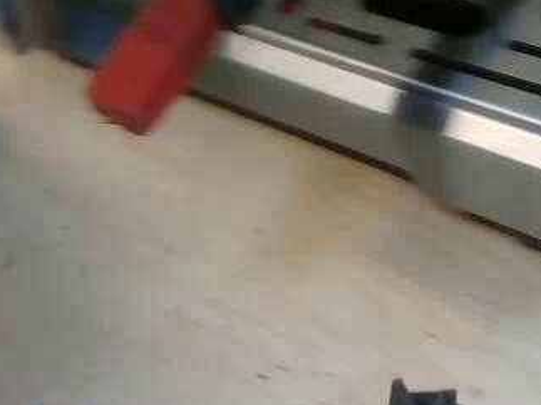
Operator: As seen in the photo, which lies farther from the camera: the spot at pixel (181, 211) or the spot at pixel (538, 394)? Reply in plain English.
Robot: Looks like the spot at pixel (181, 211).
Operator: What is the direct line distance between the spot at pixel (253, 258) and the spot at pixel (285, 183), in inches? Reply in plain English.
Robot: Roughly 1.6 in.
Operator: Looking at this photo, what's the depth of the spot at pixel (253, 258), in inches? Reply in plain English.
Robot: The spot at pixel (253, 258) sits about 18.1 in away.
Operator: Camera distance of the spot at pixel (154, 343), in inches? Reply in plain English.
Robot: 17.5 in from the camera.
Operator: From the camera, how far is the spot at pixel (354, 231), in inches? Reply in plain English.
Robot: Looks like 17.9 in.
